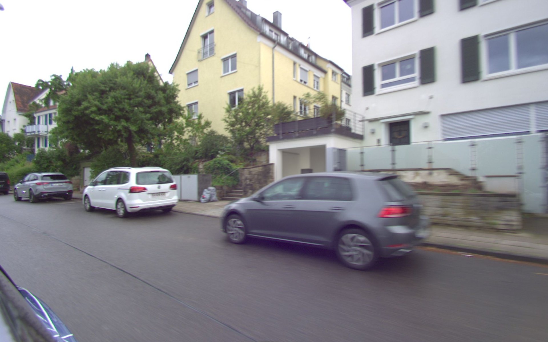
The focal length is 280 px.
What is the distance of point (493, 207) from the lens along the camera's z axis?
620 centimetres

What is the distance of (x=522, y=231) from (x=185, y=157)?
14.7 m

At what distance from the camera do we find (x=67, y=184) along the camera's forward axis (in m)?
16.4

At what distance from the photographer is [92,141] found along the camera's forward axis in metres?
19.8

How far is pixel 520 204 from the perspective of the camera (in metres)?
5.98

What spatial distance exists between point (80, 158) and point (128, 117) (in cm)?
1573

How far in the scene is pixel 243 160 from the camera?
16701 mm

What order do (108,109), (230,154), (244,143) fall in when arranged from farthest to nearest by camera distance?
1. (244,143)
2. (108,109)
3. (230,154)

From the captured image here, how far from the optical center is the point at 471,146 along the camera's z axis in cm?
889

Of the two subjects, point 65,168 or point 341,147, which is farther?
point 65,168

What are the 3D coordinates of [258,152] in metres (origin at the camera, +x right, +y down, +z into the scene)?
(-0.66, -1.02, 16.94)

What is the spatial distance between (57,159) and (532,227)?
3350 centimetres

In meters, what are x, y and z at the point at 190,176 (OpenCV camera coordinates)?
(-3.81, 0.32, 13.66)

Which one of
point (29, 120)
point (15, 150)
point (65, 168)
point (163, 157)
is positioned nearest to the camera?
point (163, 157)

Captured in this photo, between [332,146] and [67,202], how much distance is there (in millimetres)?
14012

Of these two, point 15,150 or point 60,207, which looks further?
point 15,150

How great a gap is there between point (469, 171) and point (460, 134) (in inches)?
129

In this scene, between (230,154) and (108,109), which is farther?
(108,109)

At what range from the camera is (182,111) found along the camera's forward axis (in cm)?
2079

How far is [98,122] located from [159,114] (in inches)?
142

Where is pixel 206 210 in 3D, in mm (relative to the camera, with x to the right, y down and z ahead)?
(-2361, 1458, 10572)

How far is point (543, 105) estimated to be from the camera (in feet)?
32.5

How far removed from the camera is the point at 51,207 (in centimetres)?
1253
